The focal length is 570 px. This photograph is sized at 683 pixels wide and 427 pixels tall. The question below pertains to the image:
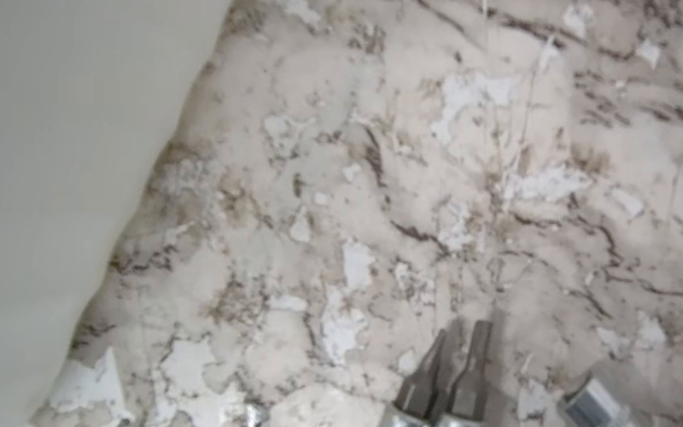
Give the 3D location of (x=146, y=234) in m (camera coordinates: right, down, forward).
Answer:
(-0.036, 0.005, 0.130)

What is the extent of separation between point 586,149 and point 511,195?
1.6cm

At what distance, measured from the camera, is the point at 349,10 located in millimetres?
117

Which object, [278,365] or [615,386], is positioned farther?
[278,365]

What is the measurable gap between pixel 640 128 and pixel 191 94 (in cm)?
8.6

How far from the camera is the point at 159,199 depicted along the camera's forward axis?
0.423 feet

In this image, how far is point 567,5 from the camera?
0.10m

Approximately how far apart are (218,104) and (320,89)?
0.067ft

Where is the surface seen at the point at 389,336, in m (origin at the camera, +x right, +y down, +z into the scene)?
(0.010, 0.022, 0.111)

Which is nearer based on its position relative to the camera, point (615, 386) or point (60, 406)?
point (615, 386)

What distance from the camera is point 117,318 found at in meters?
0.13

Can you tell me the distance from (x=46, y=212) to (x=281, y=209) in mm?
36

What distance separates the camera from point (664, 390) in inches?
3.61

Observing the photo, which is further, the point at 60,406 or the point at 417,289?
the point at 60,406

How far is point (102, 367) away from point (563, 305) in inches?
3.70

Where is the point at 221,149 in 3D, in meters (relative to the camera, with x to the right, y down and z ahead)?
(-0.021, -0.010, 0.125)

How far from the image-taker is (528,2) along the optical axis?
105 millimetres

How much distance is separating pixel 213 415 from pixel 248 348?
15mm

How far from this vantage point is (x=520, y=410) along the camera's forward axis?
0.10m

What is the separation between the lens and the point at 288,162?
0.12 metres

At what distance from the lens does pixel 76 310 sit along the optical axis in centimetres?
12.5
